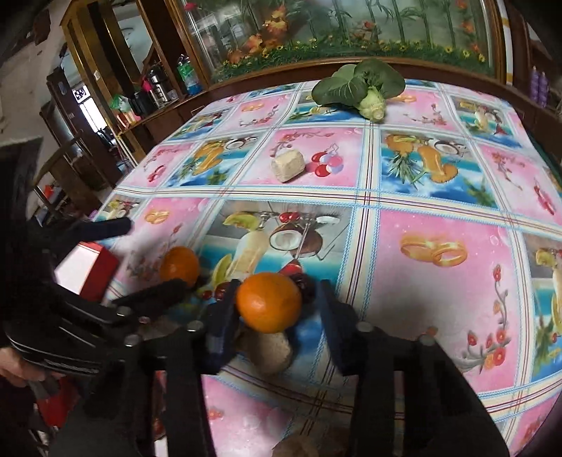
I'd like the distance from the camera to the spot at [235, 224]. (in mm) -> Approximately 191 millimeters.
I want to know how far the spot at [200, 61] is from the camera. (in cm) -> Maybe 100.4 centimeters.
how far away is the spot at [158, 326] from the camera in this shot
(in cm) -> I'd estimate 14.3 centimeters.
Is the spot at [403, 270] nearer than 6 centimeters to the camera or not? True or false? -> false
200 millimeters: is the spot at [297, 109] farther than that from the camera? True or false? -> true
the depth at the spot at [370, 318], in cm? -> Roughly 11.1 centimeters.
